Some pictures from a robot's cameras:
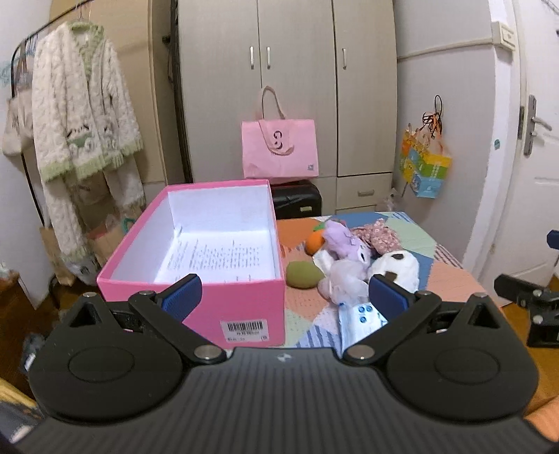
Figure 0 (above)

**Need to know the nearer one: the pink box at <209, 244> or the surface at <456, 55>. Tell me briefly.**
Going with the pink box at <209, 244>.

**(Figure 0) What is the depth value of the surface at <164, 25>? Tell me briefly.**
Close to 102.0cm.

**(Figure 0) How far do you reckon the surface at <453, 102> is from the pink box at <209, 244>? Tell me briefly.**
Estimated: 99.3cm.

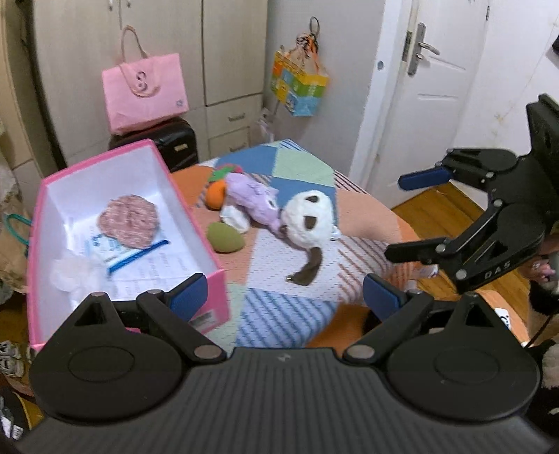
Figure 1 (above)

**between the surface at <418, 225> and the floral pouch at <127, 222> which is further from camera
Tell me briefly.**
The surface at <418, 225>.

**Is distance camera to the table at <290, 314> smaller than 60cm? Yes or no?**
Yes

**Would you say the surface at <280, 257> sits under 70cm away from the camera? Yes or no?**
Yes

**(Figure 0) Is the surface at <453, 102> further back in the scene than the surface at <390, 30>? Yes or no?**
No

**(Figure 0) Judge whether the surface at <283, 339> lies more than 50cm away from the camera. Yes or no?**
No

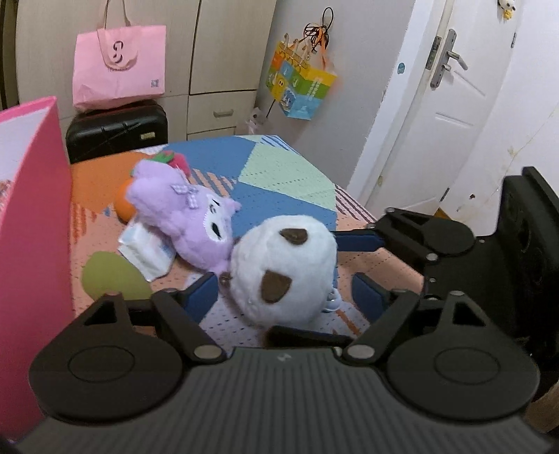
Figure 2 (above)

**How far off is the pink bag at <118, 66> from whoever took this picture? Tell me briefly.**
About 59.5cm from the camera.

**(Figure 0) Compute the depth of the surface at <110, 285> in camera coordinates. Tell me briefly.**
Roughly 22.3cm.

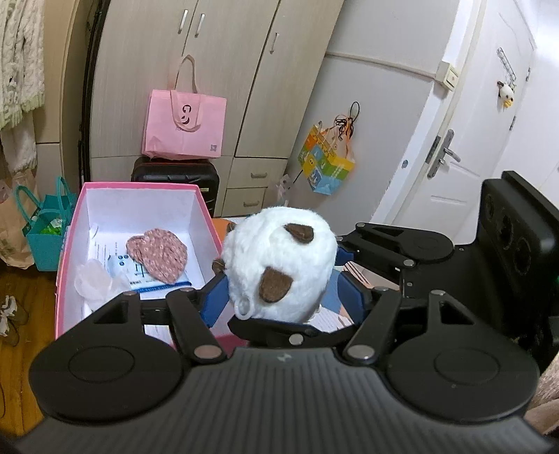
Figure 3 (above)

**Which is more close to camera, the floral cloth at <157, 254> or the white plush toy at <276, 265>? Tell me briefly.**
That would be the white plush toy.

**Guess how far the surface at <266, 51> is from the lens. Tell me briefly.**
The depth is 100.6cm.

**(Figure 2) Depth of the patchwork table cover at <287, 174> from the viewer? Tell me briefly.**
It's 35.0cm away.

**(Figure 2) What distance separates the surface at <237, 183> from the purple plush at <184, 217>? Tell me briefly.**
They're about 13.8cm apart.

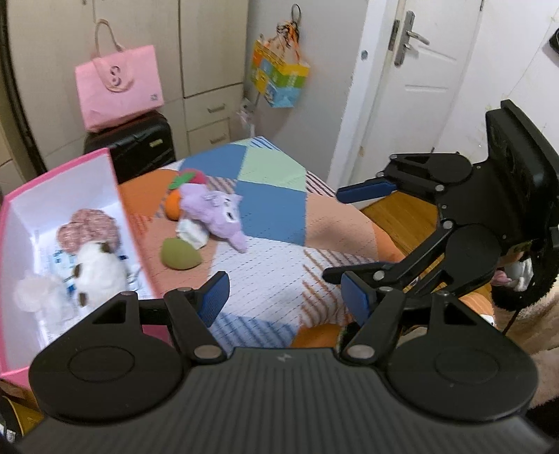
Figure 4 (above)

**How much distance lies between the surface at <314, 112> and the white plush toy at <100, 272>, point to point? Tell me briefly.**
Looks like 92.3cm.

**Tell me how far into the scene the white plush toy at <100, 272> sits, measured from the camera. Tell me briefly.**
It's roughly 23.2cm from the lens.

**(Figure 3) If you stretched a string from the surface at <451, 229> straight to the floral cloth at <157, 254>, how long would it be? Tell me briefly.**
About 162.5cm.

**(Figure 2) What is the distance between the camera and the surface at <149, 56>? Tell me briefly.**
The depth is 64.0cm.

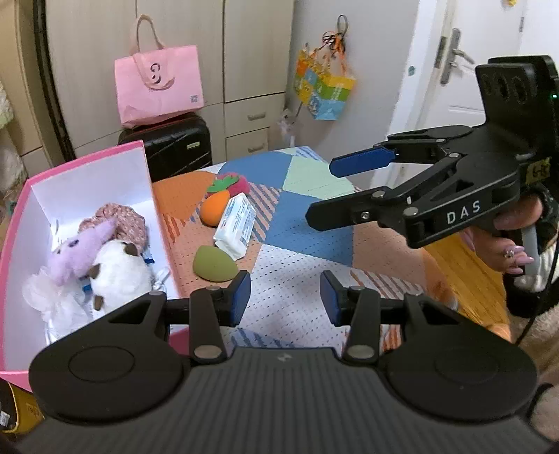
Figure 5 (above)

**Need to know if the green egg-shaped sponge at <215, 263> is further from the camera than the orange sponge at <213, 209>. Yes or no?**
No

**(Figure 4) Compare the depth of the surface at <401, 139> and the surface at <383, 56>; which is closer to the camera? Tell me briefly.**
The surface at <383, 56> is the nearer one.

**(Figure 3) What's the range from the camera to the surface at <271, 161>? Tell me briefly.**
Close to 142.4cm.

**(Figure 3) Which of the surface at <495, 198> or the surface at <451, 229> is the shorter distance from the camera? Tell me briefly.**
It looks like the surface at <495, 198> is nearer.

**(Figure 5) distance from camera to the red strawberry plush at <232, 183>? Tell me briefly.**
Depth: 38.0cm.

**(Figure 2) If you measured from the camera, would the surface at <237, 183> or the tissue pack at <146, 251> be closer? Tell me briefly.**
That would be the tissue pack at <146, 251>.

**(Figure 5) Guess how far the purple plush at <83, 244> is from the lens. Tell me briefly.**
About 21.9cm from the camera.

